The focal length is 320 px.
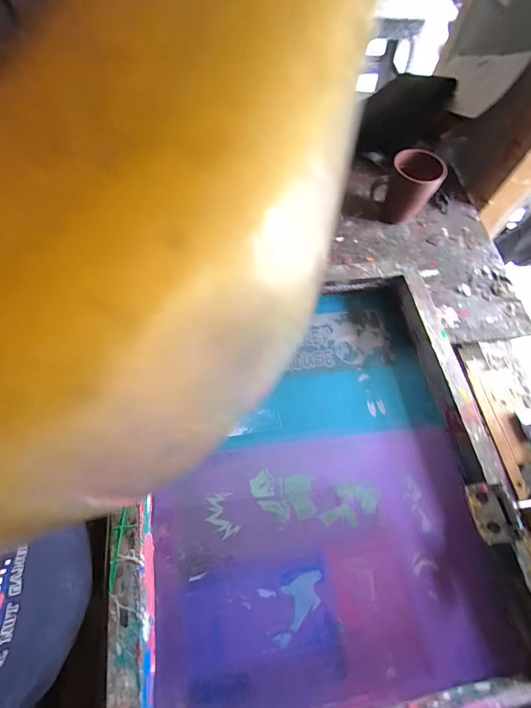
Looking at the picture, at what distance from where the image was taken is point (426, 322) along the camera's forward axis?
1.546ft

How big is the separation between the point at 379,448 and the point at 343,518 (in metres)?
0.10

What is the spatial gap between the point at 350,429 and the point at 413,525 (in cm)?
13.3

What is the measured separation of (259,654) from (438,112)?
852 mm

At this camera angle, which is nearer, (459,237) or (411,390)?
(411,390)

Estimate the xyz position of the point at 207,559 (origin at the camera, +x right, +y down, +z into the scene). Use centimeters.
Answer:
(-6.6, 23.3, 36.6)

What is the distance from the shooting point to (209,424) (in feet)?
1.37

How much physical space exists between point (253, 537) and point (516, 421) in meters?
0.37

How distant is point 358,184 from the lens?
63.7 cm

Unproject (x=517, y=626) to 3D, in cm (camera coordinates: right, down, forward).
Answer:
(27.0, 29.2, 34.4)

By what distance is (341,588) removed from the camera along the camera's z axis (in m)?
0.36

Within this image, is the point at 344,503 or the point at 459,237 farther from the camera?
the point at 459,237

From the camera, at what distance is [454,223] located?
60.6cm

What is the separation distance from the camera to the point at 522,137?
535mm

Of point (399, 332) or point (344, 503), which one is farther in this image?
point (399, 332)

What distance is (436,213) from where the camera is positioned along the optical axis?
0.61 m

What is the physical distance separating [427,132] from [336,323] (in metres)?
0.44

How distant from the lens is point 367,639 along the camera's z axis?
34.5 cm

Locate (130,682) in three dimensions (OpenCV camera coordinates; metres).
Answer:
(-0.121, 0.295, 0.289)

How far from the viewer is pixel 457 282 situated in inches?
21.88

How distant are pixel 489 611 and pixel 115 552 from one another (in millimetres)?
410
